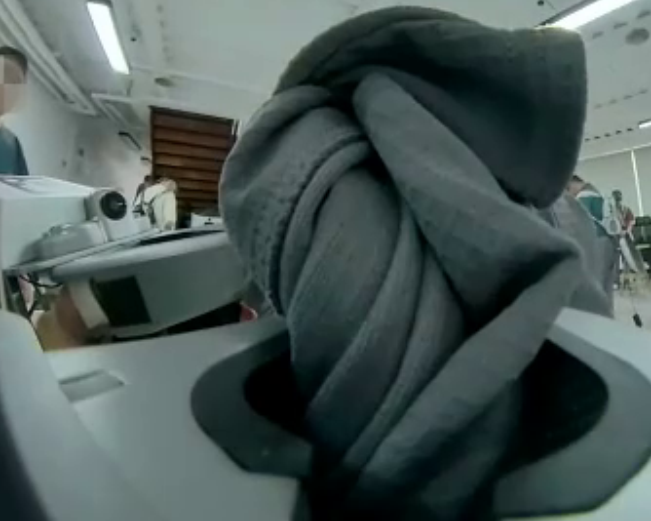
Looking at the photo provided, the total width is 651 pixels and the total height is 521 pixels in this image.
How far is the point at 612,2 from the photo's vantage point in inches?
28.31

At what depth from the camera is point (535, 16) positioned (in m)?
1.39

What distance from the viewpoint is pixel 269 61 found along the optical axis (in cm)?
286.7

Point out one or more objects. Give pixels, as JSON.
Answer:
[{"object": "twisted grey cloth", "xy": [398, 233]}]

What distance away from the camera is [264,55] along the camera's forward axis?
2.74 metres

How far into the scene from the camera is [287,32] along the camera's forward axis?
227.8cm

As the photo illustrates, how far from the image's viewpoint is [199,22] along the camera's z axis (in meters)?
2.22
